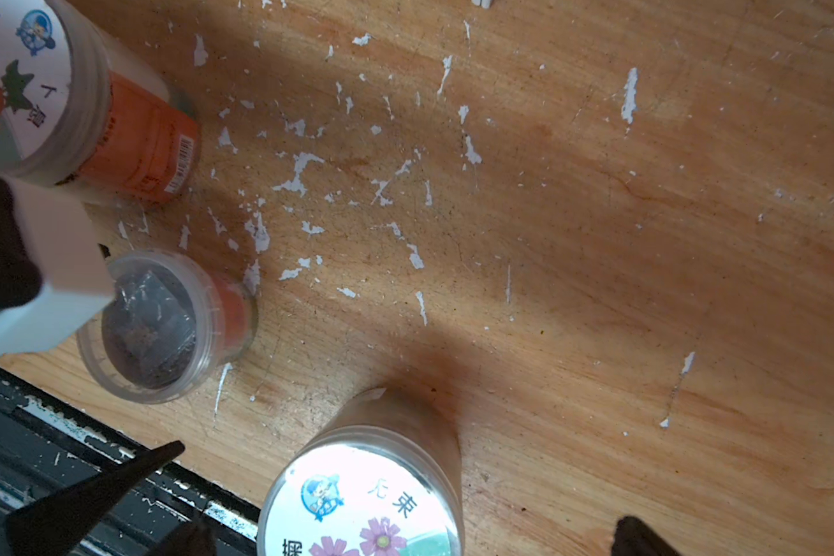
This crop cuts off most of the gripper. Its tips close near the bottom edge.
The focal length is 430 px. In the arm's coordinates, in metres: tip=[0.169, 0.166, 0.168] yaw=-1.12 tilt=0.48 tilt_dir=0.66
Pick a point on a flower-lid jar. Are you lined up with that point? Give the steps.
Flower-lid jar: at (359, 549)
Going straight down, the gripper lands at: (439, 393)
Offset right in the image ≈ -0.028 m
Offset up in the image ≈ -0.041 m
Image right, in the arm's axes = (cos(yaw), sin(yaw)) = (cos(-1.12), sin(-1.12)) = (0.436, -0.900)
Image up, in the arm's axes = (-sin(yaw), cos(yaw)) = (0.900, 0.436)
Move = offset right × image right + offset up × image up = -0.028 × (0.436, -0.900) + (-0.041) × (0.900, 0.436) = (-0.049, 0.007) m
New position = tip + move = (0.169, 0.166) + (-0.049, 0.007) = (0.120, 0.173) m
Distance to move = √((-0.049)² + 0.007²) = 0.049 m
Lined up (within 0.02 m)? 0.049 ≥ 0.02, so no
